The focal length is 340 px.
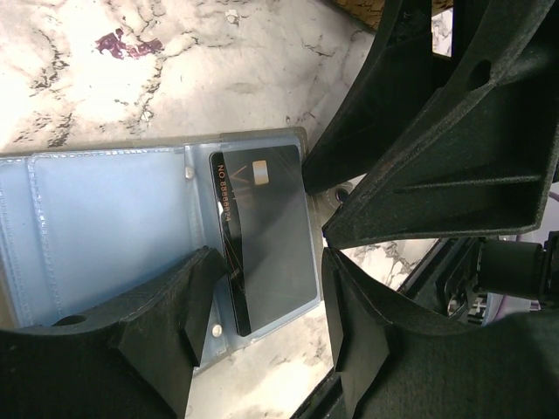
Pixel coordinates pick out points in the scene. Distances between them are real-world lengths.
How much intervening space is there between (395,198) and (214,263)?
3.11 inches

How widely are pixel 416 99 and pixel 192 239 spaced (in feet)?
0.425

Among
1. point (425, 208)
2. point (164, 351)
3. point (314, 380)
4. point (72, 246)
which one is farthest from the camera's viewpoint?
point (314, 380)

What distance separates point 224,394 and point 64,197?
0.118m

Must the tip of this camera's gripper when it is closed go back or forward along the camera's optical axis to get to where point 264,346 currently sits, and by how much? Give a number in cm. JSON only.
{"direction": "forward", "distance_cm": 3.5}

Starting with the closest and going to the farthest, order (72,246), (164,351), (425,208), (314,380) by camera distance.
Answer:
(164,351), (72,246), (425,208), (314,380)

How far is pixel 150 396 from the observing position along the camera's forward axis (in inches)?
3.32

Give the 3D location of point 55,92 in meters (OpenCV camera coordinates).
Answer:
(-0.076, -0.041, 0.113)

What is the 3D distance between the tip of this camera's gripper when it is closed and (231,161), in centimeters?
4.6

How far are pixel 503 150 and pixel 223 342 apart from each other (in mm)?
142

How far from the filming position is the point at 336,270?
0.396 feet

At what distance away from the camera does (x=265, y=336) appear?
176 mm

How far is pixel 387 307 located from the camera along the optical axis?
0.270 ft

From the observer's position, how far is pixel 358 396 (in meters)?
0.089

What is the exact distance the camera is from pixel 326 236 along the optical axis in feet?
0.467

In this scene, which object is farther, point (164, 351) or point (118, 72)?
point (118, 72)

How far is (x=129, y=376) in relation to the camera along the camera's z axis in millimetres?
73

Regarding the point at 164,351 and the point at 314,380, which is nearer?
the point at 164,351

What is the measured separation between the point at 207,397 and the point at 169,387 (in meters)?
0.074

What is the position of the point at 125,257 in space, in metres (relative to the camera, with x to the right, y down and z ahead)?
(-0.058, 0.016, 0.127)

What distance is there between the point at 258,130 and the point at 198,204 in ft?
0.176

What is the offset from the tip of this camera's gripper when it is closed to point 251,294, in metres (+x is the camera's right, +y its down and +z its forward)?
(-0.008, 0.019, 0.013)

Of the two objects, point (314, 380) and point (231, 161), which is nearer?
point (231, 161)

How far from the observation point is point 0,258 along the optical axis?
0.344 ft

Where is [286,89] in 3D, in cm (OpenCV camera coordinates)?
(0.2, -6.8, 18.7)

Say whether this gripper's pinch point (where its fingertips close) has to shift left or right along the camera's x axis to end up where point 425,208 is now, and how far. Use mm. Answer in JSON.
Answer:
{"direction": "right", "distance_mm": 64}

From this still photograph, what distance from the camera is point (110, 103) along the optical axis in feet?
0.411
